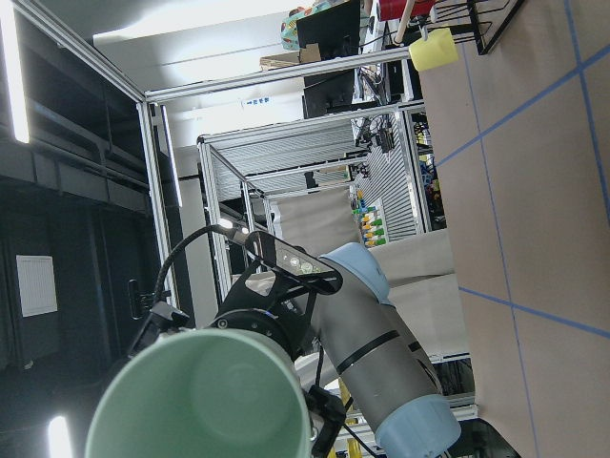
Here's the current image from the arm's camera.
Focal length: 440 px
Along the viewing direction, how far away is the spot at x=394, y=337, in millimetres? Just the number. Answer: 427
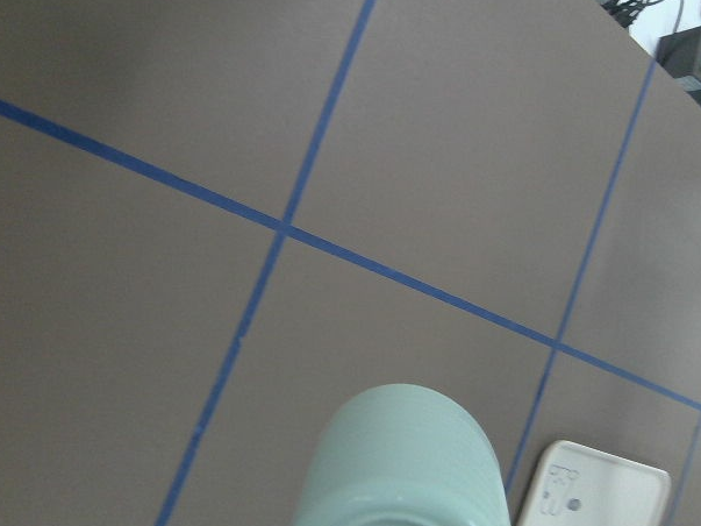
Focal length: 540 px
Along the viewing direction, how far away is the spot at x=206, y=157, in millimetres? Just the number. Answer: 458
